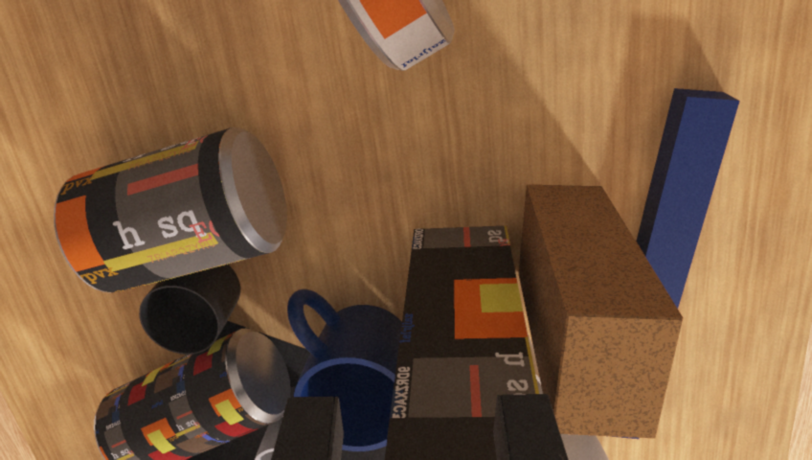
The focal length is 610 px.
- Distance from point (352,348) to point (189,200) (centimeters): 12.9 centimetres
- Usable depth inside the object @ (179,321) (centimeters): 3.8 centimetres
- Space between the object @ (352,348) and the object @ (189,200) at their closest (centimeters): 3.4 centimetres
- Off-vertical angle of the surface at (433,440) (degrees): 0 degrees
